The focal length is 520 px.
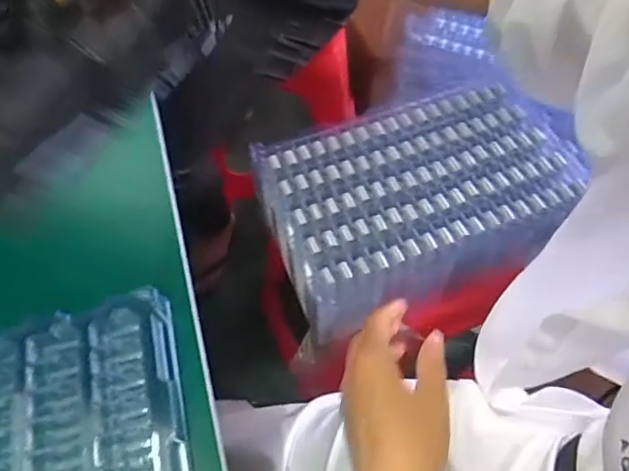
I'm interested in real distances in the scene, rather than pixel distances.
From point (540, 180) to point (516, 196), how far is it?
38mm

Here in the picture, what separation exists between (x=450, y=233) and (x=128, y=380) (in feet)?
1.227

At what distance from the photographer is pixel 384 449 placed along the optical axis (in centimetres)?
29.8

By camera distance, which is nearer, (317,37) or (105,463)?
(105,463)

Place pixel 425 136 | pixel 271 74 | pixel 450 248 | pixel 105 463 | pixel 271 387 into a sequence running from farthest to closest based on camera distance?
1. pixel 271 387
2. pixel 271 74
3. pixel 425 136
4. pixel 450 248
5. pixel 105 463

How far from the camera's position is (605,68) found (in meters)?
0.263

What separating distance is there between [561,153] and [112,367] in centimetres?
55.6

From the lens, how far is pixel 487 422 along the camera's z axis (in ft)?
1.583

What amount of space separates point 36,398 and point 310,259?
0.301 meters

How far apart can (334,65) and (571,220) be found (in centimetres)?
73.6

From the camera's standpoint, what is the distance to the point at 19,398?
34.7 cm

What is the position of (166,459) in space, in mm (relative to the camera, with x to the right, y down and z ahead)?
(-95, 144, 337)

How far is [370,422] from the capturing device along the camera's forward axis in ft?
0.998

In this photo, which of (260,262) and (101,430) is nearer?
(101,430)

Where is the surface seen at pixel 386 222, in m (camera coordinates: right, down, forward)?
(0.083, -0.015, 0.601)

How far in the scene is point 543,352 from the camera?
0.387 meters

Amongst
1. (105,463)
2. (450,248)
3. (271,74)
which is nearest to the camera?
(105,463)

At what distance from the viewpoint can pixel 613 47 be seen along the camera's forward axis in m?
0.261

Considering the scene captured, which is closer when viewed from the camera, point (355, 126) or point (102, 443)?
point (102, 443)

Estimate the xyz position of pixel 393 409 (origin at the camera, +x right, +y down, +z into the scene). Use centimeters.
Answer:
(4.6, 10.1, 30.8)

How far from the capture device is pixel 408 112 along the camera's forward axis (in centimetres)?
68.5

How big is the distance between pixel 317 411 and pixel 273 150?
0.312 metres

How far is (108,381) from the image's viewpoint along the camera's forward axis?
360mm
